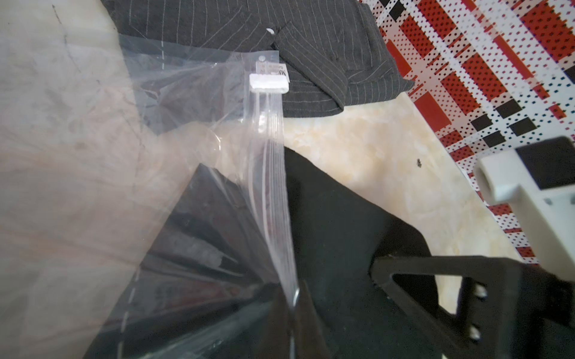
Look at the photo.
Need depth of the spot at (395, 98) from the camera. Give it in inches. about 11.2 in
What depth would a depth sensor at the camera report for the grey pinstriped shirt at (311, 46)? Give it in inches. about 9.6 in
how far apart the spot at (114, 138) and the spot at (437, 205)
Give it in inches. about 13.4 in
